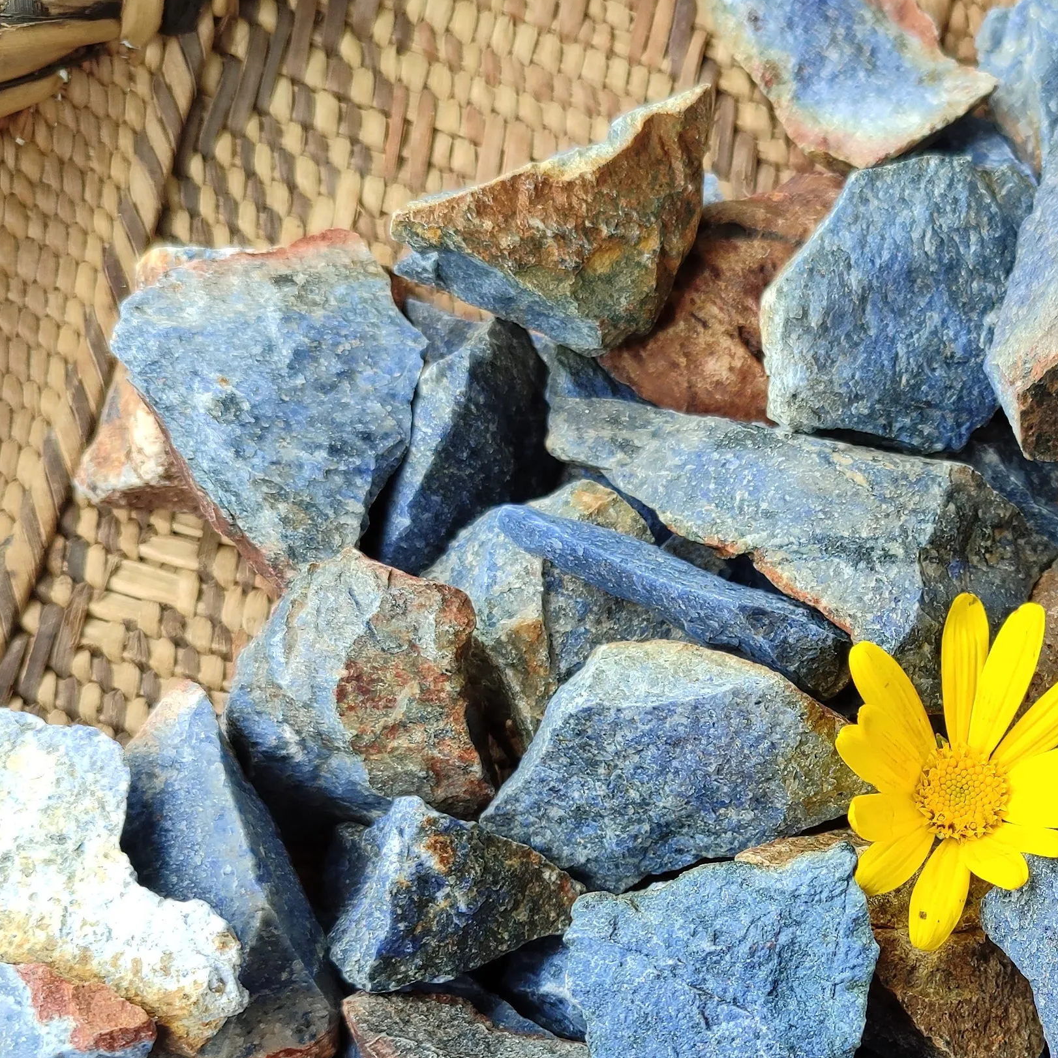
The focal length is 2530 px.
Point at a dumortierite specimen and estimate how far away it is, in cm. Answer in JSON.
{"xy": [818, 516], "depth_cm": 37.1}
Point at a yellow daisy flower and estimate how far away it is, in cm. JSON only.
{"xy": [974, 766], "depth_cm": 36.2}
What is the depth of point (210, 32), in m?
0.435
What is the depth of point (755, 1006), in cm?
34.6
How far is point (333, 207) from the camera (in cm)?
43.8
